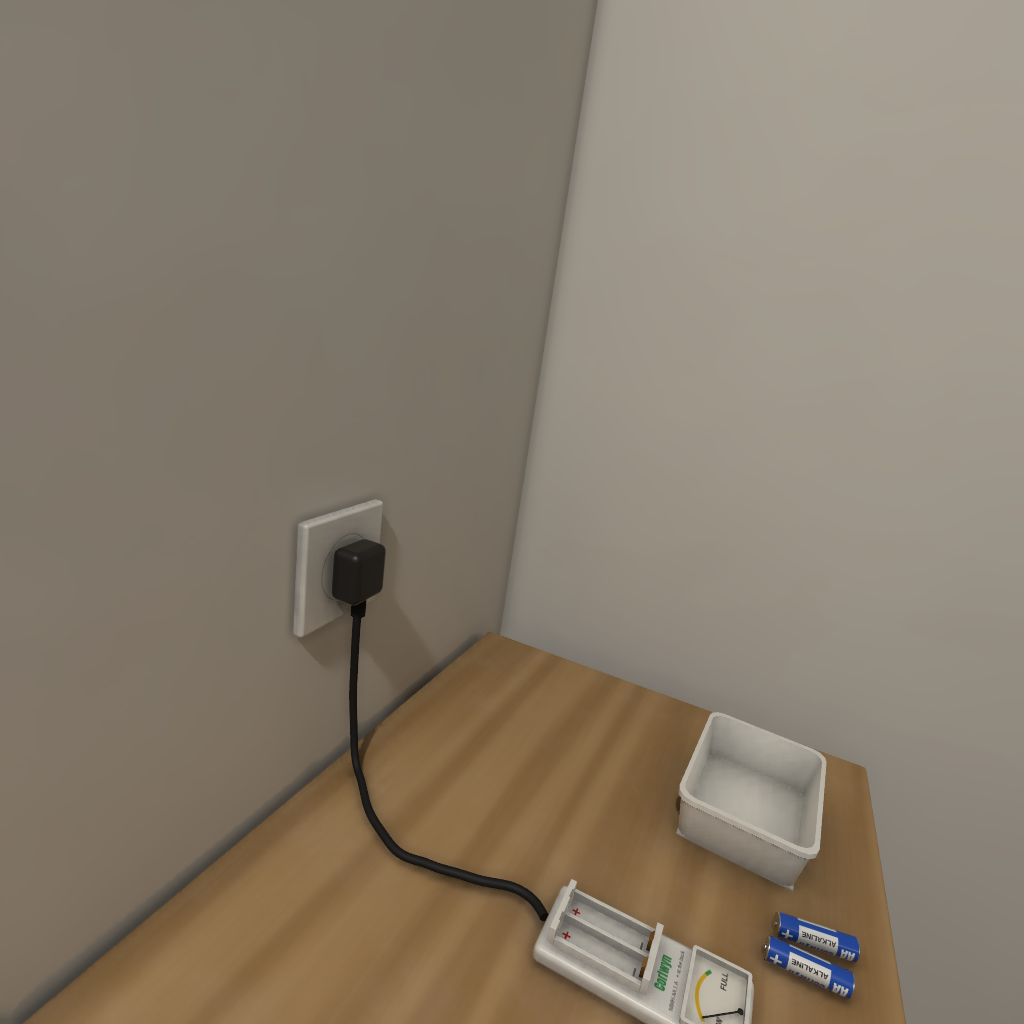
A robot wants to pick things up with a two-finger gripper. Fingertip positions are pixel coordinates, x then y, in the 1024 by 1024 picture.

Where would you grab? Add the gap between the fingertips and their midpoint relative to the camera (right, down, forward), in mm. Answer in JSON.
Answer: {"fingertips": [[750, 950], [860, 995]], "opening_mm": 63, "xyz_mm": [179, 283, 375]}

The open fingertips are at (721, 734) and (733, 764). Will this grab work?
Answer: Yes

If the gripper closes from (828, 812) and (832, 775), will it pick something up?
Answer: No

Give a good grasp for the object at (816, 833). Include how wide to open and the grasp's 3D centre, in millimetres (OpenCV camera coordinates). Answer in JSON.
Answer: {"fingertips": [[786, 819], [827, 837]], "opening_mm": 30, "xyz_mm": [233, 250, 484]}

